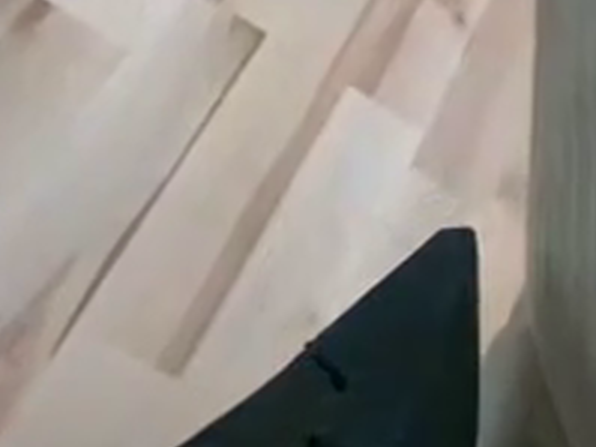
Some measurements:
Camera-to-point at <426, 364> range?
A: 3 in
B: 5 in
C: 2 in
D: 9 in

A

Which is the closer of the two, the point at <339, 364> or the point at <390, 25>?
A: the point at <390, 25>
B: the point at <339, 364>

B

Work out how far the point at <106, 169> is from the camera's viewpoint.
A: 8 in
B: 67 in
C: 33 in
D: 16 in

D

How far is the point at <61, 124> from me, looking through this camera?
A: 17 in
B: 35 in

A

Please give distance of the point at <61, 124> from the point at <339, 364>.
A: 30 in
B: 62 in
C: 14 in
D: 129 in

C

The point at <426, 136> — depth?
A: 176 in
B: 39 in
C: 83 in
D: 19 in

D

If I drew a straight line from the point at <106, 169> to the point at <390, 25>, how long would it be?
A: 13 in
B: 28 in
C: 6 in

C

